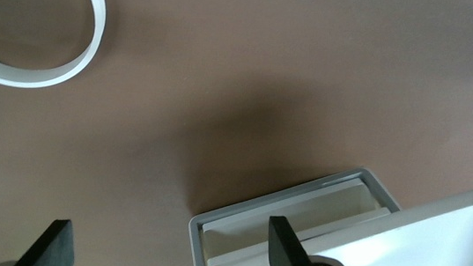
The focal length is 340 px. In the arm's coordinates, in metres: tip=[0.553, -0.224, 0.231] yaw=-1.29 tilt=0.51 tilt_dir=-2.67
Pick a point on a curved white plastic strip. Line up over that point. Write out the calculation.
Curved white plastic strip: pixel (99, 14)
Where the gripper would land: (157, 32)
Gap right in the image ≈ -0.054 m
Gap up in the image ≈ 0.029 m
Image right, in the arm's axes = (cos(yaw), sin(yaw)) = (cos(-1.29), sin(-1.29)) = (0.277, -0.961)
Image up, in the arm's axes = (-sin(yaw), cos(yaw)) = (0.961, 0.277)
Move = gap right × image right + gap up × image up = -0.054 × (0.277, -0.961) + 0.029 × (0.961, 0.277) = (0.013, 0.060) m
New position = tip + move = (0.553, -0.224) + (0.013, 0.060) = (0.566, -0.164) m
Distance to move = √(0.013² + 0.060²) = 0.061 m
Already lined up (within 0.02 m)? 0.061 ≥ 0.02, so no
